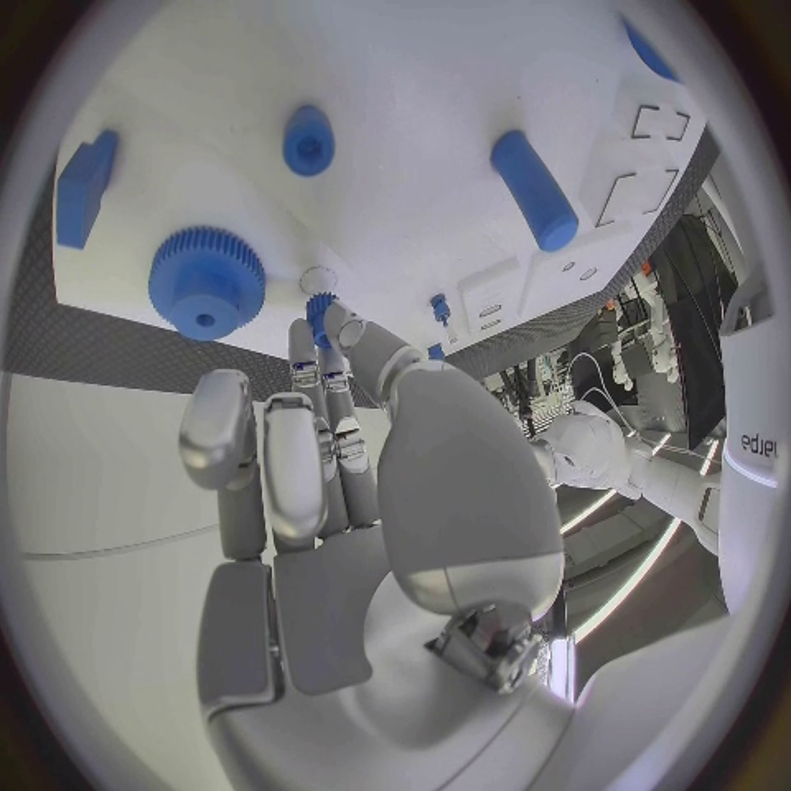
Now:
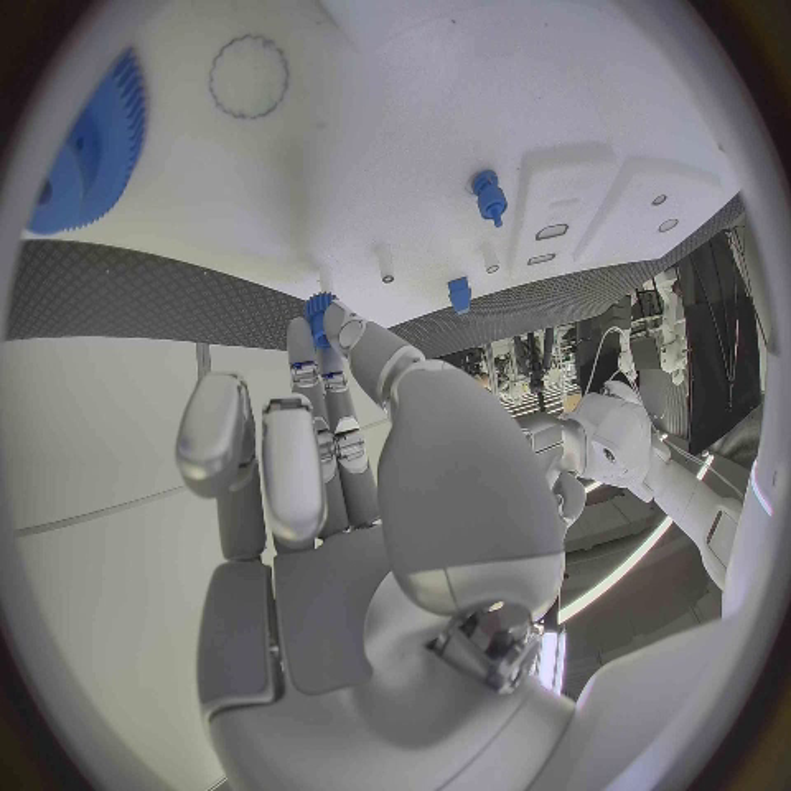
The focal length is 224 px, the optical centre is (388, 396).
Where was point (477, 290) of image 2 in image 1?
[451, 349]
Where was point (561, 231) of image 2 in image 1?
[498, 306]
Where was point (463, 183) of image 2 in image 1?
[424, 301]
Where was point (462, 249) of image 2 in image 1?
[432, 330]
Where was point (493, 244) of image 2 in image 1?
[453, 323]
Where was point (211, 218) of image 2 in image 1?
[281, 332]
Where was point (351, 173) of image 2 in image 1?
[361, 310]
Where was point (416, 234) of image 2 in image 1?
[400, 329]
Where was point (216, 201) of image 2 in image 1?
[286, 326]
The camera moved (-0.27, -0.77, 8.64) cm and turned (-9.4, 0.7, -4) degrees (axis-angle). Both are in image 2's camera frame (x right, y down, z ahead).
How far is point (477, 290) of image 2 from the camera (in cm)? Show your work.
In image 1: (451, 349)
Lens distortion: too large to triangulate
Depth ~ 22.9 cm
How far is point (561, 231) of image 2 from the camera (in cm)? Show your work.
In image 1: (498, 306)
Lens distortion: too large to triangulate
Depth ~ 11.6 cm
